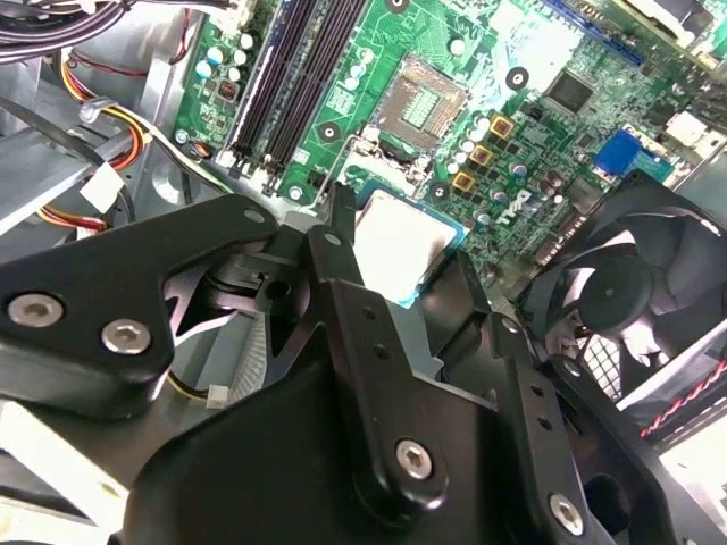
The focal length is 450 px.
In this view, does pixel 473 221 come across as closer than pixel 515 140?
No

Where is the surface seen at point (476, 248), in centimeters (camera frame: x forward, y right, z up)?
(29.6, 7.5, 1.4)

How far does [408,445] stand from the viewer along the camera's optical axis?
0.066 meters

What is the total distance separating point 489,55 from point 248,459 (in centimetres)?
23.4

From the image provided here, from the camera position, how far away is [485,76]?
0.781 ft

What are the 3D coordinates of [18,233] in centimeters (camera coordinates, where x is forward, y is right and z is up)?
(21.7, -16.7, 1.7)

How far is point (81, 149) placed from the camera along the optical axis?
0.649ft

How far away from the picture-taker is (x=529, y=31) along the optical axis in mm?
226

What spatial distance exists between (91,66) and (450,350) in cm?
25.3

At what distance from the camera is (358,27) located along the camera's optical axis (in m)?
0.227

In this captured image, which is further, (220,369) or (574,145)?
(220,369)

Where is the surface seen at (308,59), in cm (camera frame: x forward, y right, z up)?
(23.1, -2.8, 10.8)

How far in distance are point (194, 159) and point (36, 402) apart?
0.738ft

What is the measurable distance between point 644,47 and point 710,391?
14.0cm

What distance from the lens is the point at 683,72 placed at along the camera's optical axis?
0.188m

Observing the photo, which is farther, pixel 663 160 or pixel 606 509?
pixel 663 160

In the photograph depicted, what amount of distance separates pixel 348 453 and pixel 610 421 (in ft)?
0.230

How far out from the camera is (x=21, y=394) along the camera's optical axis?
0.198ft

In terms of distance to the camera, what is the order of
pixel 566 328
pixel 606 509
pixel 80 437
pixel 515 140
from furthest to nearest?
1. pixel 515 140
2. pixel 566 328
3. pixel 606 509
4. pixel 80 437

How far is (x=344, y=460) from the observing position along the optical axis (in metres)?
0.067

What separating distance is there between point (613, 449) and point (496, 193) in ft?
0.631

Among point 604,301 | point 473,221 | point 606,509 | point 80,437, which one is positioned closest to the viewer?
point 80,437

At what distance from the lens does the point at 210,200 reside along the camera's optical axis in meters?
0.105
